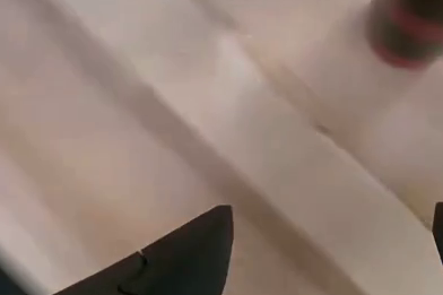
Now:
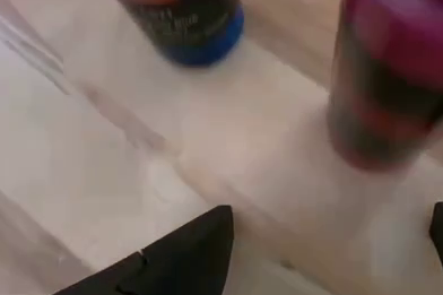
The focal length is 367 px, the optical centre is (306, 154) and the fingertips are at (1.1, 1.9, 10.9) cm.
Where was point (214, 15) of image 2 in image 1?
out of view
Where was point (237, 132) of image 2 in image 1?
[294, 20]
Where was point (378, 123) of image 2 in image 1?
[408, 26]
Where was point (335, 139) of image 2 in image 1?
[372, 36]
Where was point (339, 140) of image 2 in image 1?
[375, 38]
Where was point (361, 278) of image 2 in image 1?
[376, 149]
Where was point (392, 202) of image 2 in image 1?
[411, 95]
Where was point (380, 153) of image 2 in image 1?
[406, 51]
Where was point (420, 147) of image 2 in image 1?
[438, 50]
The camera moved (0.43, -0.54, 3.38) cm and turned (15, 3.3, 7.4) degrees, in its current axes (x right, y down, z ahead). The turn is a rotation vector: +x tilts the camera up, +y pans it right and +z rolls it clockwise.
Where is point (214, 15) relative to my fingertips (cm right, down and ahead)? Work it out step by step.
Same point in image 1: out of view, so can't triangulate
Depth ≈ 10.3 cm
Right of the camera = (x - centre x) * depth / focal length = (214 - 306) * 10.3 / 367 = -2.6 cm
Down from the camera = (y - centre y) * depth / focal length = (15 - 154) * 10.3 / 367 = -3.9 cm
From the fingertips = (right, down, depth) - fingertips = (-2.6, -3.9, 10.3) - (1.1, 1.9, 10.9) = (-3.7, -5.8, -0.6) cm
Between the fingers? no
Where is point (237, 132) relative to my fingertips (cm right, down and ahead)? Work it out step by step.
Same point in image 1: (294, 20)
Lens distortion: small
Corrected for the turn = (294, 20) rotated by (-15, -3.3, -7.4) degrees = (264, 125)
Disparity in x = 264 - 237 = 27 px
Pixels from centre = 264 - 306 = -42 px
Depth = (focal length * move right - pixels from centre * move ahead) / disparity = (367 * 0.43 - (-42) * 3.38) / 27 = (157.81 - (-141.96)) / 27 = 299.77 / 27 = 11.1 cm
Right of the camera = (x - centre x) * depth / focal length = (237 - 306) * 11.1 / 367 = -2.1 cm
Down from the camera = (y - centre y) * depth / focal length = (132 - 154) * 11.1 / 367 = -0.7 cm
From the fingertips = (right, down, depth) - fingertips = (-2.1, -0.7, 11.1) - (1.1, 1.9, 10.9) = (-3.2, -2.6, 0.2) cm
Between the fingers? no
